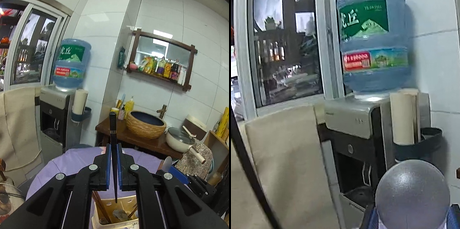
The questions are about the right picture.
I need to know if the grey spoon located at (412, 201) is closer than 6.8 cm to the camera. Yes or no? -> no
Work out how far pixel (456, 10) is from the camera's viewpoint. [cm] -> Maybe 75.8 cm.
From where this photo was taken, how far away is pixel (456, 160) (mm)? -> 875 mm or so.
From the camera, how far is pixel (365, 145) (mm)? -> I'd estimate 862 mm.
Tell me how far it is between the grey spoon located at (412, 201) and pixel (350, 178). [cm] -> Somewhere around 99.1 cm.
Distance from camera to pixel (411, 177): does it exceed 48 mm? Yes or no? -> yes
